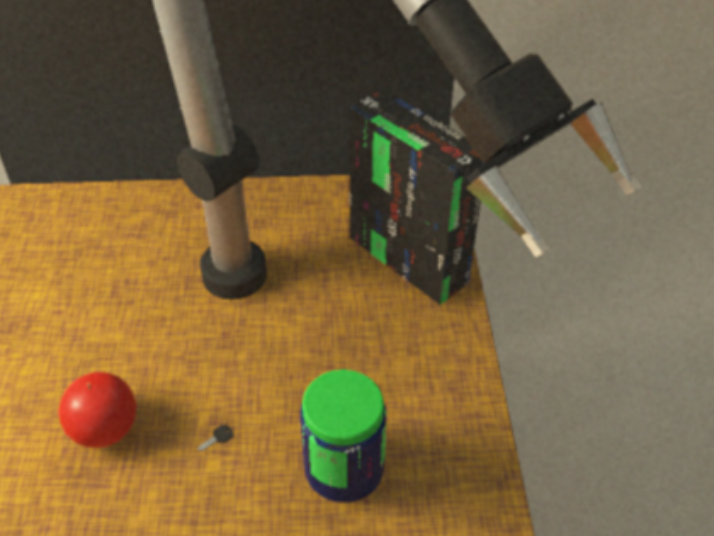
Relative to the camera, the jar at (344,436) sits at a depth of 756 mm.
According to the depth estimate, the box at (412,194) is 945 mm from the camera.
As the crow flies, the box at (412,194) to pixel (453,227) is 61 mm.
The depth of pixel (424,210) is 944 mm.
